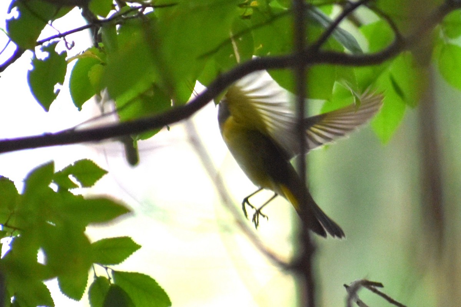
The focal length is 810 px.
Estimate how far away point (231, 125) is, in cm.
61.1
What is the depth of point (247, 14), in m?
0.430
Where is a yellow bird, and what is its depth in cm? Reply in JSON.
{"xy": [278, 142], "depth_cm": 59.9}
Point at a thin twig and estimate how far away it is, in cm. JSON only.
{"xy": [226, 198], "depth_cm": 52.6}
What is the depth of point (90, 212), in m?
0.357
